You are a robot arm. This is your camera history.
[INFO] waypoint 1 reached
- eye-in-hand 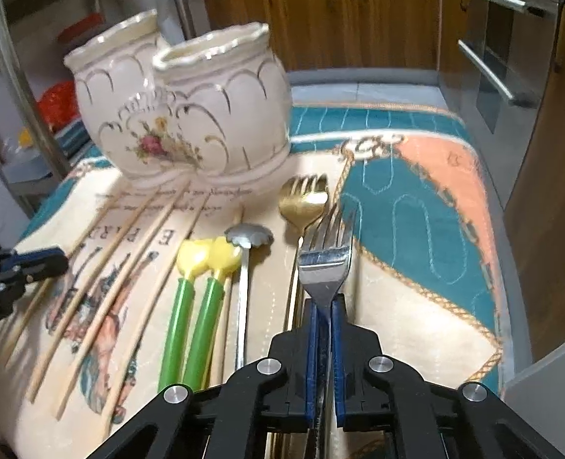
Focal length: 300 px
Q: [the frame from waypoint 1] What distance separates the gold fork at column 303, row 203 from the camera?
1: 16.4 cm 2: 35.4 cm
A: 1
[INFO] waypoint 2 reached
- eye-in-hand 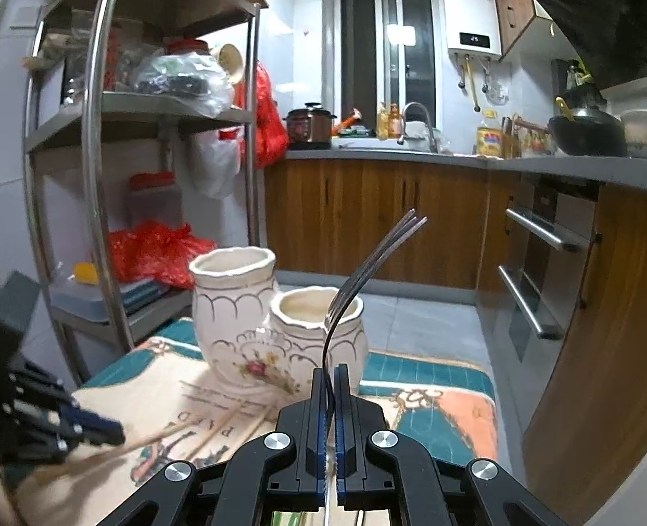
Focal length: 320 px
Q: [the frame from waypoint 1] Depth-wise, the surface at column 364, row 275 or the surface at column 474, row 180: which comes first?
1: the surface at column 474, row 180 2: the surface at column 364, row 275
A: 2
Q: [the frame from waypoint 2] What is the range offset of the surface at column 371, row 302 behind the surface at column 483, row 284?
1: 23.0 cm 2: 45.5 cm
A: 1
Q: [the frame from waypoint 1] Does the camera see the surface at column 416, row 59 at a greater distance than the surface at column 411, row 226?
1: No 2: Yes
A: 2
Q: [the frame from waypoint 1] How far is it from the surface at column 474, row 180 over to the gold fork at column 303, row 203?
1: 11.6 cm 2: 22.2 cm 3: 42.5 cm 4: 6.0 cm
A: 1
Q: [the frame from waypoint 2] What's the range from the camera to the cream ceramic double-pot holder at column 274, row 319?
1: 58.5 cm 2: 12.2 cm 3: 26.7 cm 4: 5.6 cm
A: 3
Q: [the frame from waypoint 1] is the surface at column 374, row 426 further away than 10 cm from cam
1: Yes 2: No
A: 2
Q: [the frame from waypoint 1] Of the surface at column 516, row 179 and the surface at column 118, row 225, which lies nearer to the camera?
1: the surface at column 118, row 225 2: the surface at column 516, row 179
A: 1
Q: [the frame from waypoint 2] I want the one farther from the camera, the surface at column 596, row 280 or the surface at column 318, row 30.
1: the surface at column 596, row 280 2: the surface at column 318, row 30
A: 2
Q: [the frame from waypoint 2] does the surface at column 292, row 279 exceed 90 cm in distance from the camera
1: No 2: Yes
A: 2
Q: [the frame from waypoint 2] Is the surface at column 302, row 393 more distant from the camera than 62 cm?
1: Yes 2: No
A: 2
